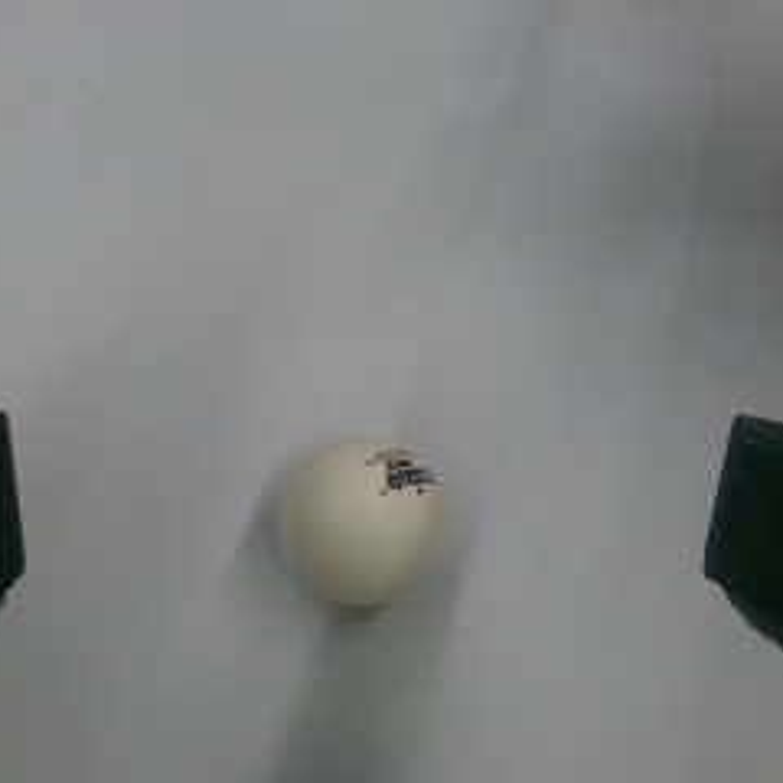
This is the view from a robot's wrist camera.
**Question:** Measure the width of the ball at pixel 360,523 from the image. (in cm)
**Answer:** 3.8

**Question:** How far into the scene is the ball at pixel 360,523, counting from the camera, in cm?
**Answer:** 15.5

